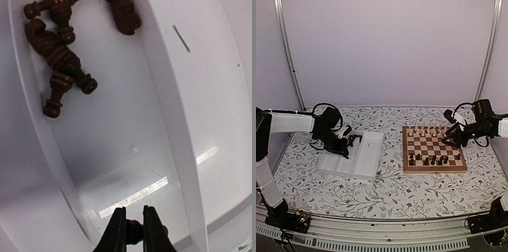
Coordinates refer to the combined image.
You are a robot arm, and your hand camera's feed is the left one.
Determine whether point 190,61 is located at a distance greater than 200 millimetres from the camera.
Nope
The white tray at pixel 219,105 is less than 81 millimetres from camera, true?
Nope
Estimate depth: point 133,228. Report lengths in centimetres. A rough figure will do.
About 7 centimetres
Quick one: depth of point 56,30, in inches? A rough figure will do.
About 4 inches
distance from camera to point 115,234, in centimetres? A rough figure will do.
About 7 centimetres
